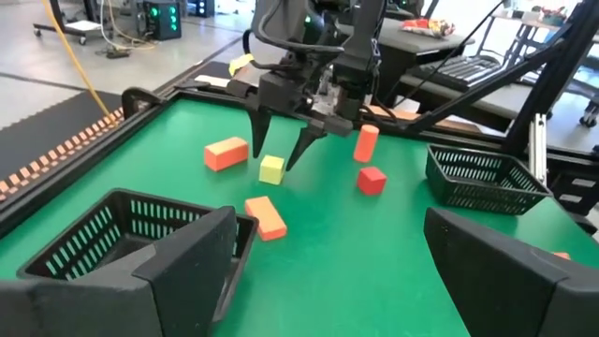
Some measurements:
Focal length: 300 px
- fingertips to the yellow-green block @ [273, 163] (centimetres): 33.4
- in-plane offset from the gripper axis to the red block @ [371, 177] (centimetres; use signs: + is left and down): -9.0, 10.5
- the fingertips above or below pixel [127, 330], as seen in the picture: above
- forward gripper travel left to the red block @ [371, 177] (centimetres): 31.9
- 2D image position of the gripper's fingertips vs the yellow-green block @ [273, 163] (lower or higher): lower
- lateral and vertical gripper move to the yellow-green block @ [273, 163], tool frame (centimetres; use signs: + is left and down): 5.2, 8.3
